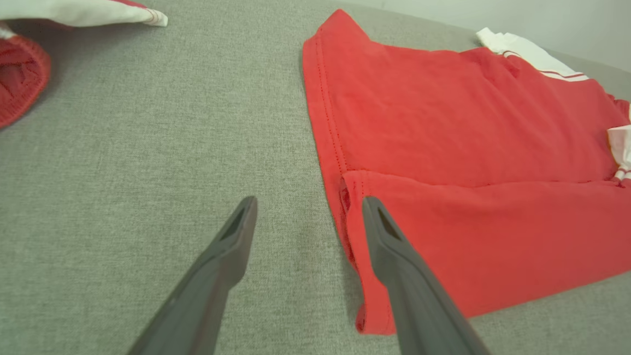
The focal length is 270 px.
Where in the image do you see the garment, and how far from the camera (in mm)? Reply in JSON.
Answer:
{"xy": [476, 151], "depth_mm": 209}

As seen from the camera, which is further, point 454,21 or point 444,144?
point 454,21

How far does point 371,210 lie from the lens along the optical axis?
0.10 metres

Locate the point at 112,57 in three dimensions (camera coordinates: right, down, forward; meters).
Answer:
(-0.141, -0.084, 0.176)

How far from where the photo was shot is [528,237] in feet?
0.60

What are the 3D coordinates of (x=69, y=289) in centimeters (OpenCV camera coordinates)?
(-11.7, 5.3, 11.8)

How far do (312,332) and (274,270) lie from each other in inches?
1.43

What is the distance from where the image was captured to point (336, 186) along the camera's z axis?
0.17m

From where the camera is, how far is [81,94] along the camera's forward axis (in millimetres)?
158

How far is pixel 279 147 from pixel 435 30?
25.6 centimetres

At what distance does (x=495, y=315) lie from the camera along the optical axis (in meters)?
0.16

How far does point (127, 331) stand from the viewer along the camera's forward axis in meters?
0.12

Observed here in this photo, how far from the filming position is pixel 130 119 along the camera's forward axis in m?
0.16

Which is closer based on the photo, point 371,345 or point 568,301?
point 371,345

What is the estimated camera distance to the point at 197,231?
14.0 centimetres

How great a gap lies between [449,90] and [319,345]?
0.725ft

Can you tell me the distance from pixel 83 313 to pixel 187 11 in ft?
0.75

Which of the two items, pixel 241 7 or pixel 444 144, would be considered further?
pixel 241 7
